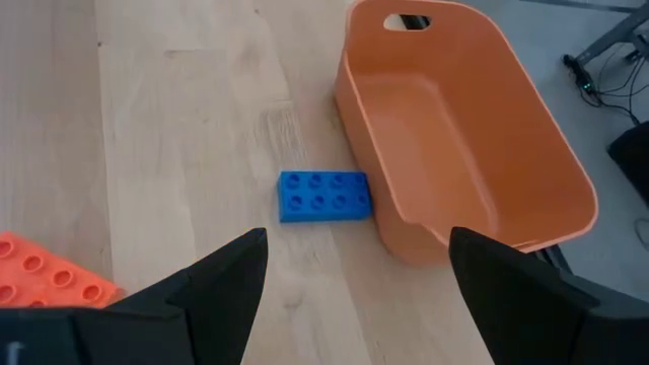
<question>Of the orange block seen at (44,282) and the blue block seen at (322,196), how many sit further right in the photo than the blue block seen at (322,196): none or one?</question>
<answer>none</answer>
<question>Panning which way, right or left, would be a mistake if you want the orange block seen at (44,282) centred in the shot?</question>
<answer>right</answer>
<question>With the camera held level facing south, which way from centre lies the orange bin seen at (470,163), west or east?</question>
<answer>west</answer>
